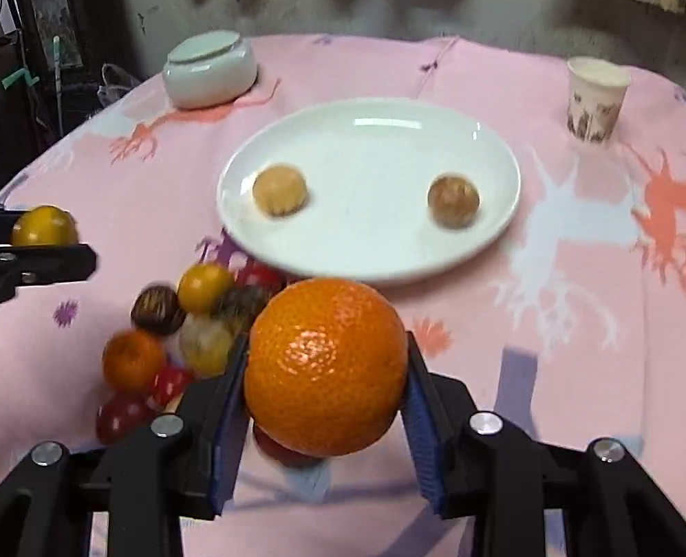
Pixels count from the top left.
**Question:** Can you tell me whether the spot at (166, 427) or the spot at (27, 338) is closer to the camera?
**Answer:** spot at (166, 427)

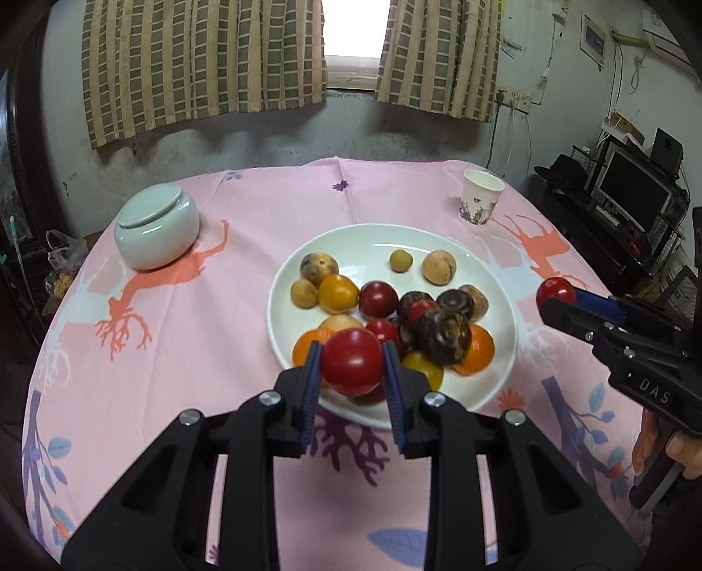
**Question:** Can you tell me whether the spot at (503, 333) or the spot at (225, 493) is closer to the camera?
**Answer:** spot at (225, 493)

